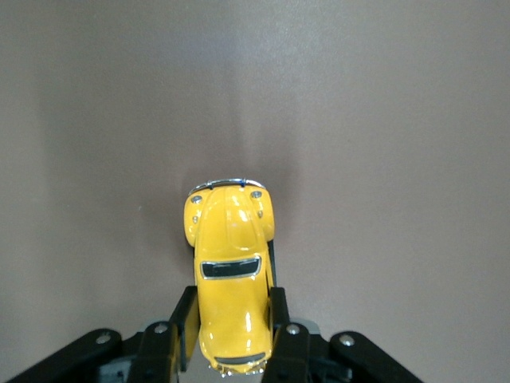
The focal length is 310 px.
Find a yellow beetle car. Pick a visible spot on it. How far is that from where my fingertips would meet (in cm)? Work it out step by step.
Where the fingertips would meet: pixel (236, 305), depth: about 16.4 cm
Yellow beetle car: pixel (229, 219), depth: about 14.7 cm
Ahead = object depth - fingertip depth = 14.7 - 16.4 = -1.7 cm
Right of the fingertips: about -0.3 cm
Down from the fingertips: about -4.7 cm
Total distance = sqrt(ahead^2 + right^2 + down^2) = sqrt((-1.7)^2 + (-0.3)^2 + (-4.7)^2) = 5.0 cm
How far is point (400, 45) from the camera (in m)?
0.170
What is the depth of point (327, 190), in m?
0.177
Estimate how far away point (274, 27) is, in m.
0.164
